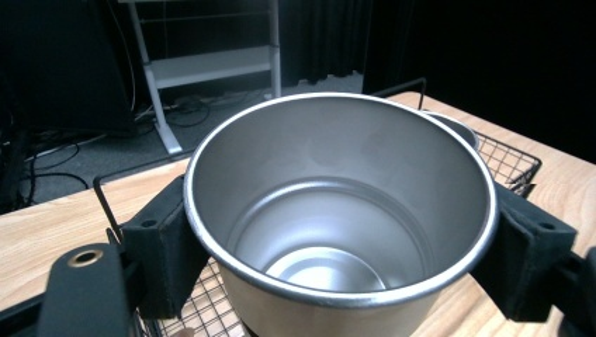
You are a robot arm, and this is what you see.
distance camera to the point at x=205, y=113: 1906 mm
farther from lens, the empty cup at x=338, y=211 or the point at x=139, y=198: The point at x=139, y=198
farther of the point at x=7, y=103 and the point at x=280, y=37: The point at x=280, y=37
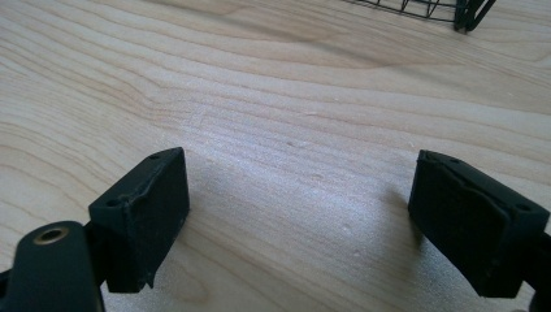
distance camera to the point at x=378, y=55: 135 mm
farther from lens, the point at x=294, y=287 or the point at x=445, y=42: The point at x=445, y=42
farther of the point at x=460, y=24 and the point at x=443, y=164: The point at x=460, y=24
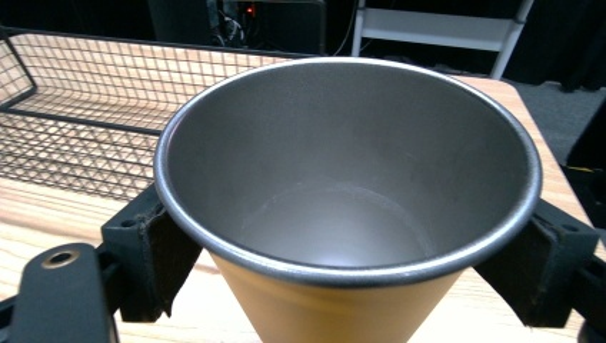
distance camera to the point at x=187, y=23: 1433 mm
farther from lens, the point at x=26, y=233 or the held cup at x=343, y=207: The point at x=26, y=233
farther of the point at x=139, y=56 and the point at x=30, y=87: The point at x=139, y=56
